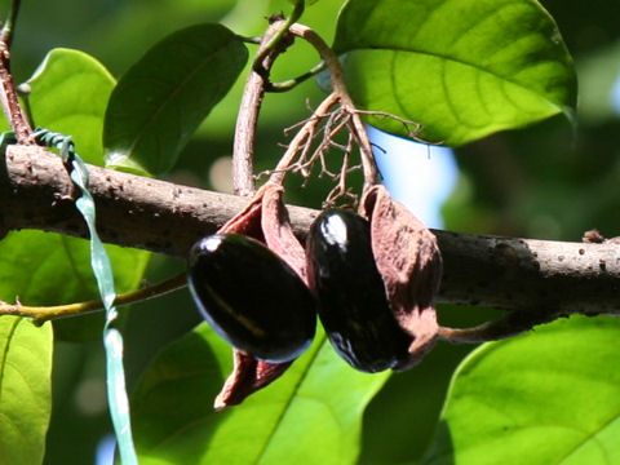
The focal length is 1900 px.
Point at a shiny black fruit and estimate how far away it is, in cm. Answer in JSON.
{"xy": [353, 292], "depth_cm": 25.7}
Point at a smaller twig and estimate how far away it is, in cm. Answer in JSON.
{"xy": [252, 116], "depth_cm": 30.3}
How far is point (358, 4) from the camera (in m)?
0.34
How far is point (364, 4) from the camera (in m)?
0.34
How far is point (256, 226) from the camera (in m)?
0.28
